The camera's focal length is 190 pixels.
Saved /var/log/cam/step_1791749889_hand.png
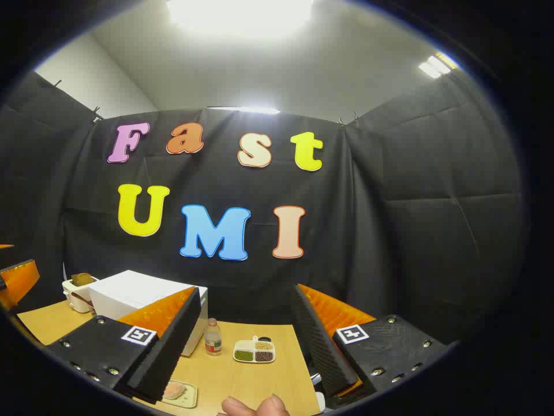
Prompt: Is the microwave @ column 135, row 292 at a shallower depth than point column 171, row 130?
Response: Yep.

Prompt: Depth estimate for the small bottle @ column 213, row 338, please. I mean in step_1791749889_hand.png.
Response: 42.3 cm.

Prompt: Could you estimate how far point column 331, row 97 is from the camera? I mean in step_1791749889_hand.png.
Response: 204.8 cm.

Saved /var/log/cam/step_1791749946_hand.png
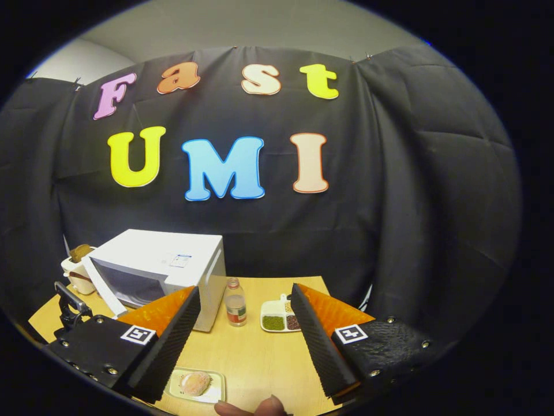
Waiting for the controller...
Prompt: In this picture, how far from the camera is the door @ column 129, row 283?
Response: 45.4 cm.

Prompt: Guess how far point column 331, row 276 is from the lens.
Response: 81.7 cm.

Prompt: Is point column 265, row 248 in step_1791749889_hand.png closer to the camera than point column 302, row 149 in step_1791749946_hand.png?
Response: Nope.

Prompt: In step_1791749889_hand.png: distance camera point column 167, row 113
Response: 88.2 cm.

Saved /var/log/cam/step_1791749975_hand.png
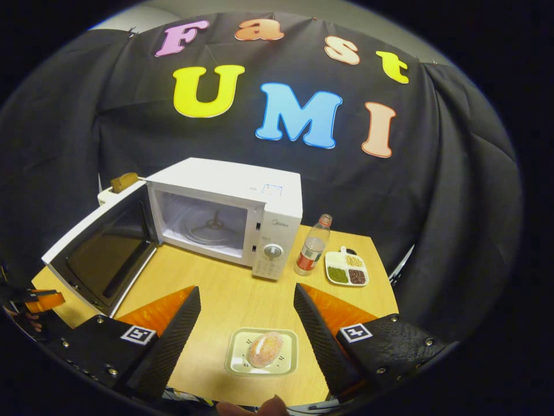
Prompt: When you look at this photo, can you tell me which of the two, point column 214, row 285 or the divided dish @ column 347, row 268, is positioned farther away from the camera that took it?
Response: The divided dish @ column 347, row 268.

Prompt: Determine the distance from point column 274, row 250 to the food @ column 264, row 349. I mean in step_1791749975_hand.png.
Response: 25.3 cm.

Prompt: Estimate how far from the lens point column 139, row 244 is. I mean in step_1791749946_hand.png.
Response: 42.7 cm.

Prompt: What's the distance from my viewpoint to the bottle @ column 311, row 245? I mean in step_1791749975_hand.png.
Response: 46.9 cm.

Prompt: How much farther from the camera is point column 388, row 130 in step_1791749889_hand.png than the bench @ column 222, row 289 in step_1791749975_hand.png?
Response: 29.3 cm.

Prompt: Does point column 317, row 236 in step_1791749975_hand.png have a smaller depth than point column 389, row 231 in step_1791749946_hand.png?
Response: Yep.

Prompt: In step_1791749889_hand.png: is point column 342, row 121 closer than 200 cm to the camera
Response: Yep.

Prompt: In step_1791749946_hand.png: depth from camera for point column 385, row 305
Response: 59.6 cm.

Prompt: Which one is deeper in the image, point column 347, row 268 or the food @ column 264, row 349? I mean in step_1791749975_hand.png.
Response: Point column 347, row 268.

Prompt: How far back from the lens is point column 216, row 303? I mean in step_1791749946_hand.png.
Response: 47.9 cm.

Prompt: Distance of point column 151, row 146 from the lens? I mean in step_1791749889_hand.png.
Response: 82.1 cm.

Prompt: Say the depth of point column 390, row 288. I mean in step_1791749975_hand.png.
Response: 49.3 cm.

